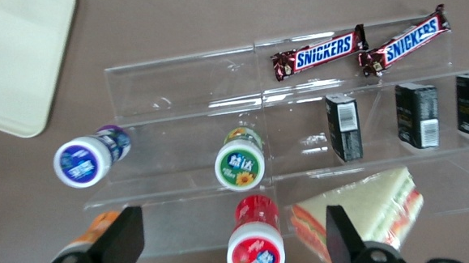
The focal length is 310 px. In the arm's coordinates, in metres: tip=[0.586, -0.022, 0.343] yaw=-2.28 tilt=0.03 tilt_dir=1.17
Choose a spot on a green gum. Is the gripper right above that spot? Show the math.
Green gum: pixel (240, 165)
Spot straight below the gripper: (257, 105)
Offset right in the image ≈ -0.015 m
Offset up in the image ≈ -0.042 m
Image right, in the arm's axes = (cos(yaw), sin(yaw)) = (cos(-2.28), sin(-2.28)) = (-0.651, -0.759)
Image up, in the arm's axes = (-sin(yaw), cos(yaw)) = (0.759, -0.651)
Move = offset right * image right + offset up * image up = -0.015 * (-0.651, -0.759) + (-0.042) * (0.759, -0.651) = (-0.022, 0.039) m
New position = tip + move = (0.586, -0.022) + (-0.022, 0.039) = (0.564, 0.017) m
Distance to move = sqrt((-0.022)^2 + 0.039^2) = 0.045 m
Lined up (within 0.02 m)? 0.045 >= 0.02, so no
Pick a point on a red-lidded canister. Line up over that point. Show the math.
Red-lidded canister: pixel (255, 251)
Spot straight below the gripper: (257, 105)
Offset right in the image ≈ 0.003 m
Offset up in the image ≈ -0.106 m
Image right, in the arm's axes = (cos(yaw), sin(yaw)) = (cos(-2.28), sin(-2.28)) = (-0.651, -0.759)
Image up, in the arm's axes = (-sin(yaw), cos(yaw)) = (0.759, -0.651)
Move = offset right * image right + offset up * image up = 0.003 * (-0.651, -0.759) + (-0.106) * (0.759, -0.651) = (-0.082, 0.067) m
New position = tip + move = (0.586, -0.022) + (-0.082, 0.067) = (0.504, 0.045) m
Distance to move = sqrt((-0.082)^2 + 0.067^2) = 0.106 m
Lined up before the move (within 0.02 m)? 0.106 >= 0.02, so no
